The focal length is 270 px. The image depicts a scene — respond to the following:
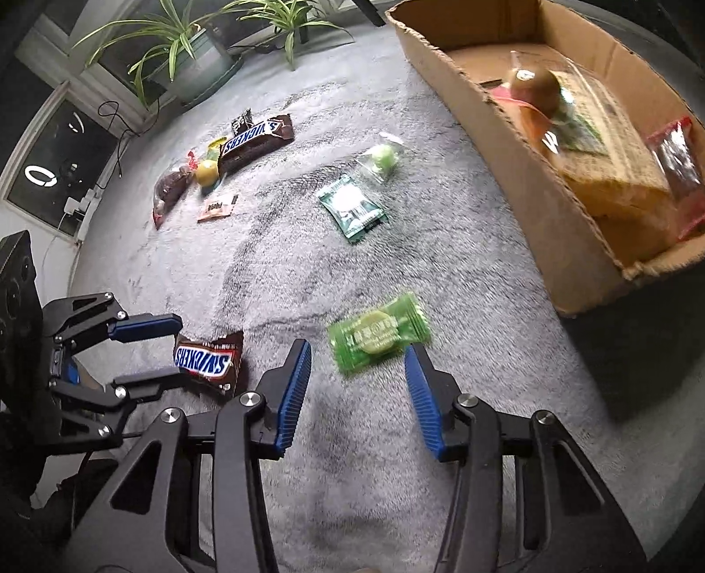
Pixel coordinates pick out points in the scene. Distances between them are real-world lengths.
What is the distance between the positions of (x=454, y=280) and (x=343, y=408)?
84 mm

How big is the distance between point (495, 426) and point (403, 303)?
77 millimetres

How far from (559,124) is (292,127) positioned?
20.5 centimetres

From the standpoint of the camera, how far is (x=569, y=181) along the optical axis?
0.277 ft

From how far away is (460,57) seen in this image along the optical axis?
163 mm

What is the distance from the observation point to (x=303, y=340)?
0.118 meters

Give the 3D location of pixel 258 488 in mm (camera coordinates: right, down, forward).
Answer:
(-22, 48, 49)

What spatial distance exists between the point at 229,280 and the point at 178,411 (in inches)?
4.84

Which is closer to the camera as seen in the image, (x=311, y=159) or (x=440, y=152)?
(x=440, y=152)

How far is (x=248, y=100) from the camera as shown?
266mm

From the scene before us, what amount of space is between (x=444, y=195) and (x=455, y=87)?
0.204ft

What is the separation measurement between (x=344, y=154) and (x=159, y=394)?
0.649ft

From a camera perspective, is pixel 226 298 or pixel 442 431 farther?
pixel 226 298

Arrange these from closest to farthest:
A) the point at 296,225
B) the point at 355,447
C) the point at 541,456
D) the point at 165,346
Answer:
1. the point at 541,456
2. the point at 355,447
3. the point at 296,225
4. the point at 165,346

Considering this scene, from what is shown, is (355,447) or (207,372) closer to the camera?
(355,447)

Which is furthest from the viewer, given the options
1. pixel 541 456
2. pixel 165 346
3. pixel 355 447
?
pixel 165 346

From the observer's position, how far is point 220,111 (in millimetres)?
290

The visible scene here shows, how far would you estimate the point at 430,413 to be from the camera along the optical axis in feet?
0.261

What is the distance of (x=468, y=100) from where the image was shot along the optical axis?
9.7cm

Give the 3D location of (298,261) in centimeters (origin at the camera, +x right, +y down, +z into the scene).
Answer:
(-3.3, -1.5, 16.3)

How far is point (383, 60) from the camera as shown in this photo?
20.0 centimetres

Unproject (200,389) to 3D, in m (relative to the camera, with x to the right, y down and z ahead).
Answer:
(-0.109, 0.075, 0.165)

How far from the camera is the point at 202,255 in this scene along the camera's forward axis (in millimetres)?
202
